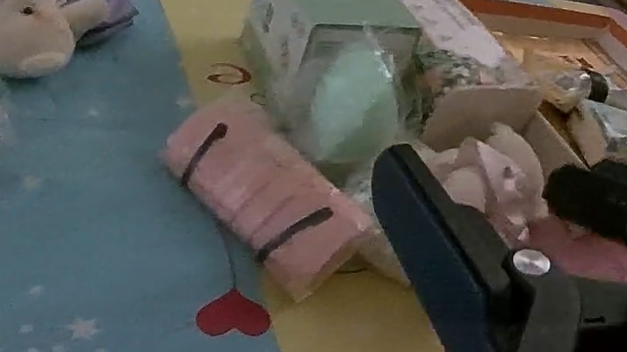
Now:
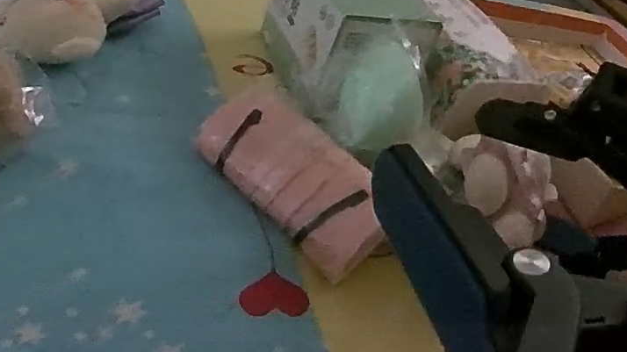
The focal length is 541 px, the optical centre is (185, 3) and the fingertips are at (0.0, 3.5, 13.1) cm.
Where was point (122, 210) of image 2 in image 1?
[83, 226]
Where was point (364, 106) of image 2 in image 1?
[335, 117]
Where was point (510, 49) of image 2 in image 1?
[498, 52]
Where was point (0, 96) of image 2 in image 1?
out of view
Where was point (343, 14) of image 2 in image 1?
[314, 22]
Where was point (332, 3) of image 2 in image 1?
[303, 12]
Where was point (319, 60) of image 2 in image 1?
[290, 69]
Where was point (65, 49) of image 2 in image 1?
[32, 64]
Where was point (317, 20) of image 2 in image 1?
[289, 29]
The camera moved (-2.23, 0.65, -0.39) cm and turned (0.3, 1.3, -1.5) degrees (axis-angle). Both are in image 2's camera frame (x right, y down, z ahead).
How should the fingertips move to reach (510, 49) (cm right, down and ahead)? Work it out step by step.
Match in image 1: (498, 52)
Lens distortion: too large to triangulate
Estimated depth: about 27.9 cm
Right of the camera: about 19.4 cm
Down from the camera: about 2.7 cm
Offset = (right, down, depth) - fingertips = (19.4, 2.7, 27.9) - (0.0, 3.5, 13.1) = (19.4, -0.8, 14.8) cm
Would closing now pinch that exact spot? no
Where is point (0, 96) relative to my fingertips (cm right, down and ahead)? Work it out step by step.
Match in image 1: out of view, so can't triangulate
Estimated depth: about 19.3 cm
Right of the camera: about -6.9 cm
Down from the camera: about 3.5 cm
Offset = (right, down, depth) - fingertips = (-6.9, 3.5, 19.3) - (0.0, 3.5, 13.1) = (-6.9, 0.0, 6.2) cm
Would closing now pinch that exact spot? no
